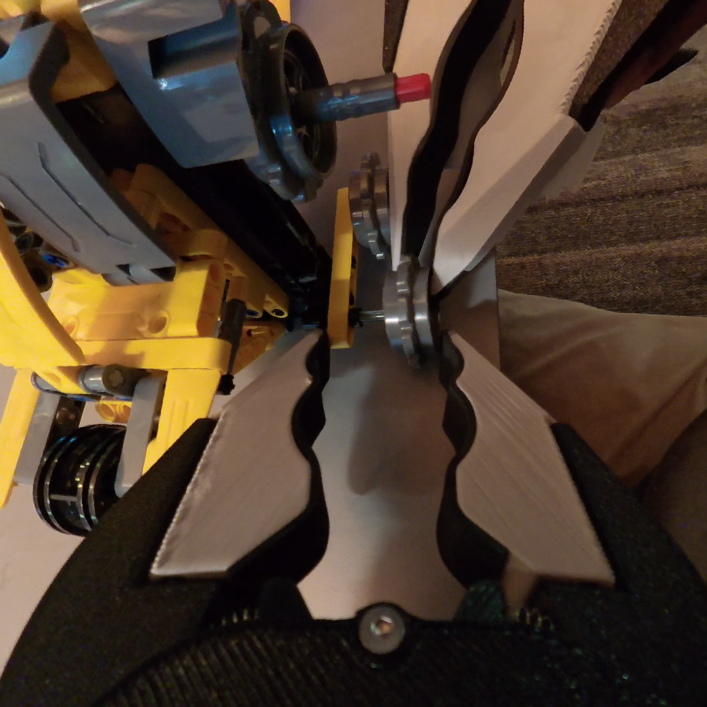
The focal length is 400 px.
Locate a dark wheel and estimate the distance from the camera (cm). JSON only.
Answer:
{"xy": [294, 110], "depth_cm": 9.7}

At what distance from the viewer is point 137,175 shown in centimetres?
9.7

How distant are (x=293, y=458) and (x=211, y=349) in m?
0.04

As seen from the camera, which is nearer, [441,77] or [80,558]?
[80,558]

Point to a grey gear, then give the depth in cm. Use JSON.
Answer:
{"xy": [404, 310], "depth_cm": 13.0}

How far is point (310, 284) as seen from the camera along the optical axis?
0.517 feet

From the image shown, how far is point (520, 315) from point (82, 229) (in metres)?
0.30

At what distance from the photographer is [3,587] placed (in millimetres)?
186

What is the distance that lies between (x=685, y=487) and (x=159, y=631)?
0.18 meters

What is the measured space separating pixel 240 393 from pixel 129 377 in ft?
0.09

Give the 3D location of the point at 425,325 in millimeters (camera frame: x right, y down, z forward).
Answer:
(25, -9, 131)

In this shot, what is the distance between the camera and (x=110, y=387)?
0.10 metres

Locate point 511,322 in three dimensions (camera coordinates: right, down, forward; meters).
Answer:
(0.130, -0.024, 0.314)

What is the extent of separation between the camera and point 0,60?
71mm

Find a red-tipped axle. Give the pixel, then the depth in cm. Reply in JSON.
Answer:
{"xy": [410, 87], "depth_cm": 9.1}

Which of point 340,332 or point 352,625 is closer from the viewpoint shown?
point 352,625

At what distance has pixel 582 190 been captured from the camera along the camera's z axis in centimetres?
93.8

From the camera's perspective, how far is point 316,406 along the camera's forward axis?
10.4 centimetres

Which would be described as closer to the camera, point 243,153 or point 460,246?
point 243,153

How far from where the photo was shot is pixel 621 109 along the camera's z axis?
985 millimetres
